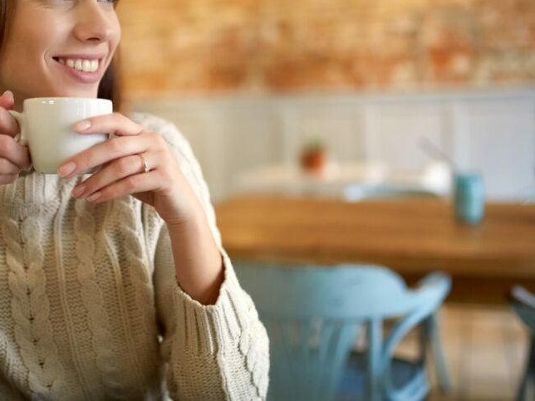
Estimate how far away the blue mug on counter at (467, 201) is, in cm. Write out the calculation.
Edge pixels: (469, 171), (469, 225)
Actual size ≈ 16.7 cm
Size in pixels = 225 - 171 = 54 px
Focal length ≈ 710 px
Depth = focal length * actual size / size in pixels = 710 * 16.7 / 54 = 219.6 cm
